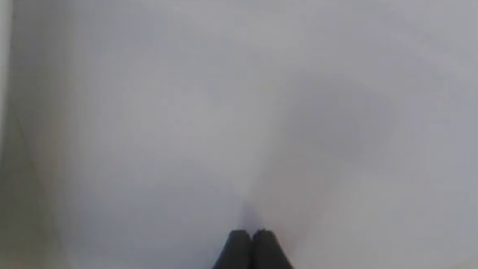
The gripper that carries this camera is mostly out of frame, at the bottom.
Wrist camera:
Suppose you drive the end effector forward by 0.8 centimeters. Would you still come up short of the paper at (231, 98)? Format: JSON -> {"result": true}
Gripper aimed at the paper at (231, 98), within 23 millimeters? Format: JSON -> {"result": false}
